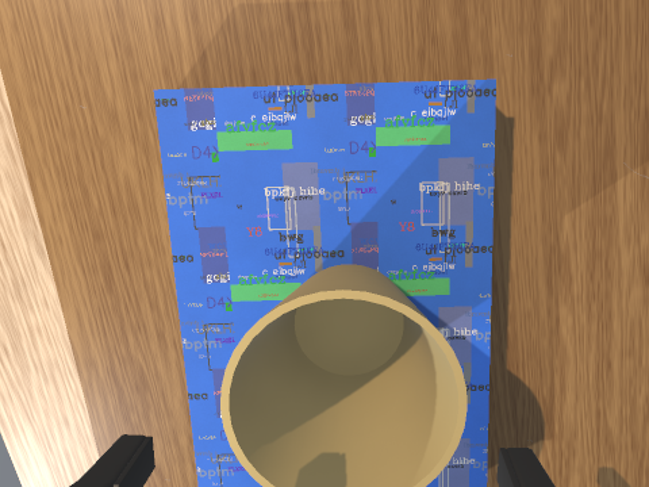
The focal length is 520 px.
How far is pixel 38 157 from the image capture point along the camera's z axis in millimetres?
284

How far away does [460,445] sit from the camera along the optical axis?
27.4 cm

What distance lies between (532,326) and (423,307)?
73mm

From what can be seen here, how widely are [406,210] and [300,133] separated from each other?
62mm

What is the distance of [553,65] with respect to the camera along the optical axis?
255mm

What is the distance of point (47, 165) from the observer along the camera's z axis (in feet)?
0.934

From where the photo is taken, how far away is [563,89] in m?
0.257

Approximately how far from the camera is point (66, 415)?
0.318 m

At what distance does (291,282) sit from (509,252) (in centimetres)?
11.9

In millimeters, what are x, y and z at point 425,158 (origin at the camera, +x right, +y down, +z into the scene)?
(48, -40, 243)

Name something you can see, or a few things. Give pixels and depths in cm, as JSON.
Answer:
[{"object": "book", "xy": [321, 209], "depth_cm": 25.1}, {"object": "cup", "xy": [344, 388], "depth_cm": 25.5}]

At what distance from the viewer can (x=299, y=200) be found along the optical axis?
25.1cm

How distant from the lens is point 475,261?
0.252m

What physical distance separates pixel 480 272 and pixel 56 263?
0.743 ft

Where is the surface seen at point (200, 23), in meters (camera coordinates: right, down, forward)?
(-0.061, -0.109, 0.264)
